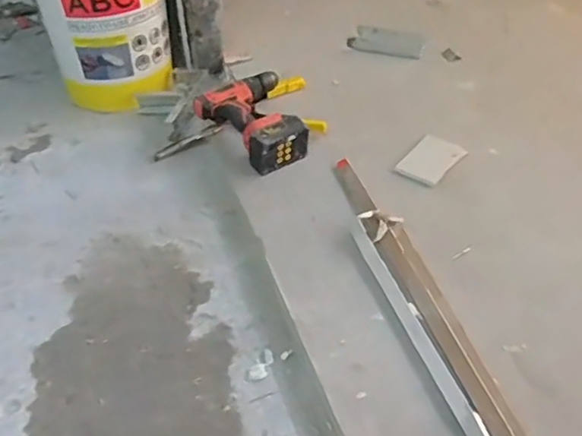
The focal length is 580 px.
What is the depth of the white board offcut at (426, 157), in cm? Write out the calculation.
Opposite edges: (393, 170), (467, 152)
Actual size ≈ 14.6 cm
Size in pixels = √((467 - 393)² + (170 - 152)²) = 76 px
Distance from the camera = focal length · actual size / size in pixels = 580 · 14.6 / 76 = 111.4 cm
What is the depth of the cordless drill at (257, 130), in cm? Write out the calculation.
Opposite edges: (230, 84), (279, 169)
Actual size ≈ 19.7 cm
Size in pixels = √((279 - 230)² + (169 - 84)²) = 98 px
Distance from the camera = focal length · actual size / size in pixels = 580 · 19.7 / 98 = 116.6 cm
